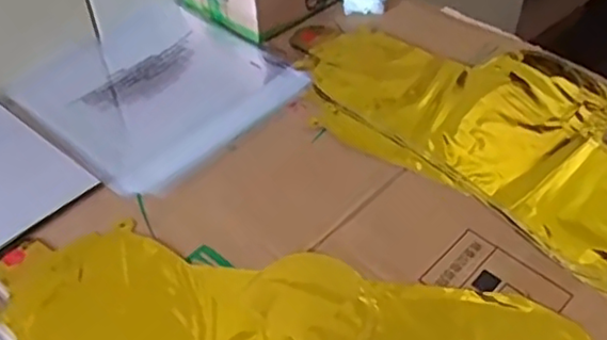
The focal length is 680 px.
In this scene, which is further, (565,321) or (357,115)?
(357,115)

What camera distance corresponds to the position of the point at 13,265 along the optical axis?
502 mm

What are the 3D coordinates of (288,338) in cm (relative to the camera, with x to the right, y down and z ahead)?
(-1.0, 11.4, 44.8)

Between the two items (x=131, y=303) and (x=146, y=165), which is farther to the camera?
(x=146, y=165)

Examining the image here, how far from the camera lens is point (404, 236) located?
50.2cm

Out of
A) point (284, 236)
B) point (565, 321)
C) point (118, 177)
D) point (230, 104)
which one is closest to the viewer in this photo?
point (565, 321)

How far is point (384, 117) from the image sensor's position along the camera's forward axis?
0.60m

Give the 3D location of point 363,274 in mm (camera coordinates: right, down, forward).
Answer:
(44, 77, 492)

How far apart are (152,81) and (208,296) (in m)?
0.26

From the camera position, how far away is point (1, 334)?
1.502 ft

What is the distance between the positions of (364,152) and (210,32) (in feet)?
0.80

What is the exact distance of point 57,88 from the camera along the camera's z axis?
715 mm

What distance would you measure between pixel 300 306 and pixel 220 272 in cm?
6.6

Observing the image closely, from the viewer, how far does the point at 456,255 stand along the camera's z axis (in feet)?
1.65

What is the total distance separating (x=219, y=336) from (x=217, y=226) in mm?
98

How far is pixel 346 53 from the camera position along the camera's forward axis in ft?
2.23

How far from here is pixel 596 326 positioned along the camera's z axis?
0.46 metres

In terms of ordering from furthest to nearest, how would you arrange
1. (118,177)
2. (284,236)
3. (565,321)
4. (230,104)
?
(230,104), (118,177), (284,236), (565,321)

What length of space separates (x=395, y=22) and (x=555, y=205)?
0.883ft

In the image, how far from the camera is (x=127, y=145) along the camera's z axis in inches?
23.14

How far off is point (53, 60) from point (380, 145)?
36.4 cm

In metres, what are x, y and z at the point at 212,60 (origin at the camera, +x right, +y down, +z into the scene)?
(-0.089, -0.108, 0.678)

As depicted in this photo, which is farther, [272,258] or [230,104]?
[230,104]
